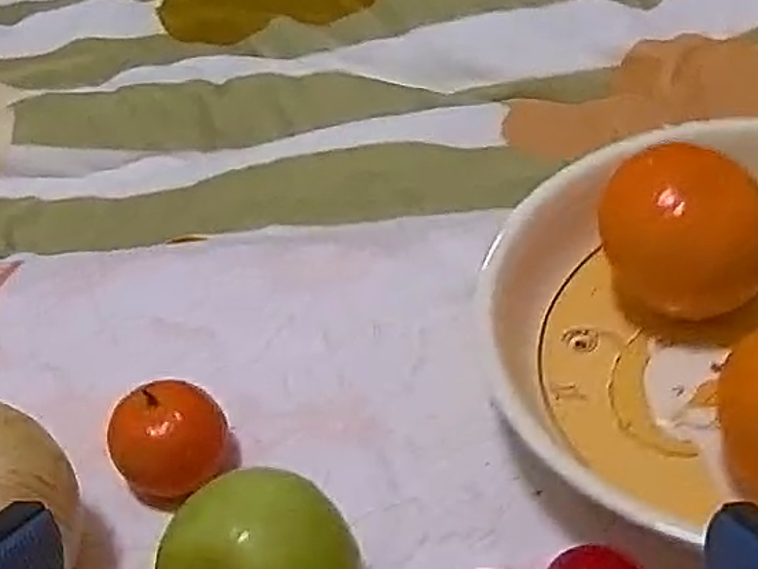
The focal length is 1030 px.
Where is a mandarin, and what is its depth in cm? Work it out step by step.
Pixel: (685, 221)
Endpoints: (655, 146), (720, 316)
Span in the image = √((720 - 655)² + (316 - 146)²) = 182 px
Actual span ≈ 6.0 cm
Depth = focal length · actual span / span in the image = 1030 · 6.0 / 182 = 34.0 cm
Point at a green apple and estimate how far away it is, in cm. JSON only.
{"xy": [258, 562], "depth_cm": 25.0}
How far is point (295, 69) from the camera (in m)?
0.880
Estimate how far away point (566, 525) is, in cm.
29.3
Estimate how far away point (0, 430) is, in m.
0.281
